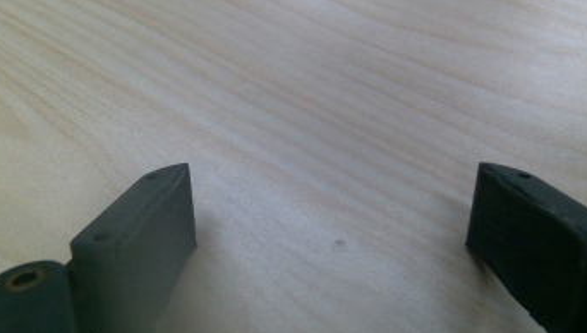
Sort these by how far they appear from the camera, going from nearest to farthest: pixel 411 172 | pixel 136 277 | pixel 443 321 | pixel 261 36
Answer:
pixel 136 277, pixel 443 321, pixel 411 172, pixel 261 36

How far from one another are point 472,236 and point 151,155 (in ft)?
0.32

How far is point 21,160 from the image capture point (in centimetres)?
11.7

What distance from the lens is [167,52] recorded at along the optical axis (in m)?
0.14

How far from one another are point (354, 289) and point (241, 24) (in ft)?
0.35

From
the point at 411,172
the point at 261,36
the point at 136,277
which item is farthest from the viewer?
the point at 261,36

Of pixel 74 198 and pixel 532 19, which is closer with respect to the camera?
pixel 74 198

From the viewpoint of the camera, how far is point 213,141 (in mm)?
119

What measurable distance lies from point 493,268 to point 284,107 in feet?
0.25

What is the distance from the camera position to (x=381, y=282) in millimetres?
98

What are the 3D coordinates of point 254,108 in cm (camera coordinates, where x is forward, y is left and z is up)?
(12.5, 1.3, 1.9)

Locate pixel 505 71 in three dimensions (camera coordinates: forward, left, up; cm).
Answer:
(13.2, -7.6, 3.4)

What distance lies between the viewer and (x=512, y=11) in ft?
0.48

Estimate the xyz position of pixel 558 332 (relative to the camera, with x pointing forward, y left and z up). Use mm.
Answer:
(66, -47, -30)

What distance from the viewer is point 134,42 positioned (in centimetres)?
14.1

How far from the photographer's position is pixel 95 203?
11.0cm

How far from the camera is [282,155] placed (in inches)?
4.59

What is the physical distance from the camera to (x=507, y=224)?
7.6 cm

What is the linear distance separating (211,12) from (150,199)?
103mm

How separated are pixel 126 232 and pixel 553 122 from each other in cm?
13.1

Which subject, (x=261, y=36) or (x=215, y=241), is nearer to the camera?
(x=215, y=241)

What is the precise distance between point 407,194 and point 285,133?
4.2cm
